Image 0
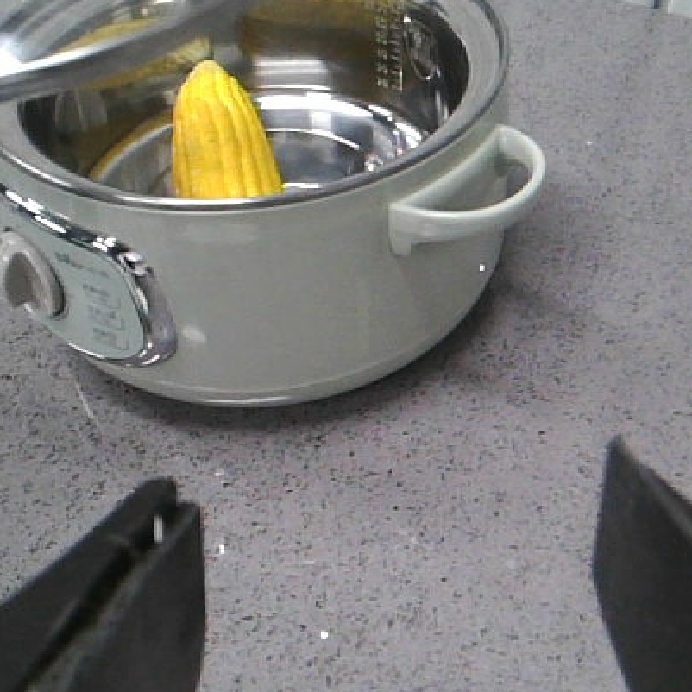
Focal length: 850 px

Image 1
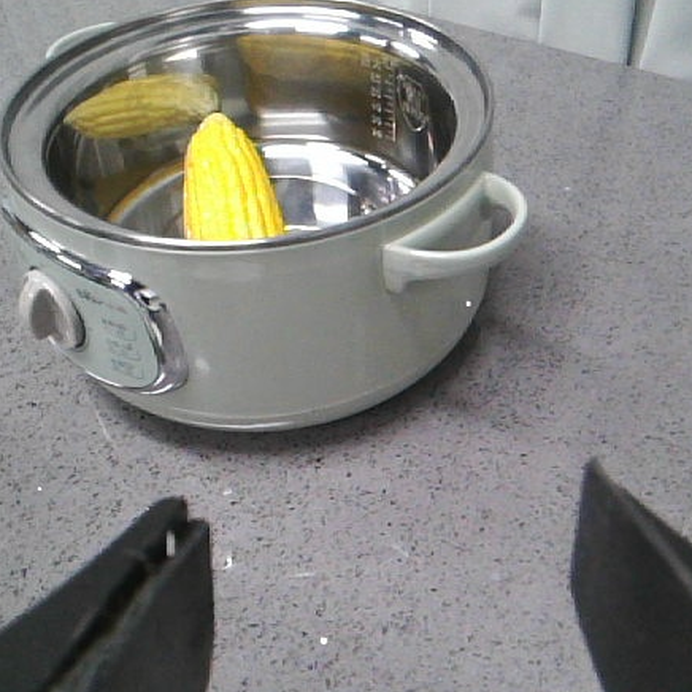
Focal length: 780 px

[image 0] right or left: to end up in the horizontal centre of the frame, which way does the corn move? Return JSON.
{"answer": "right"}
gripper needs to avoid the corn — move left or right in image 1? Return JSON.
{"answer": "right"}
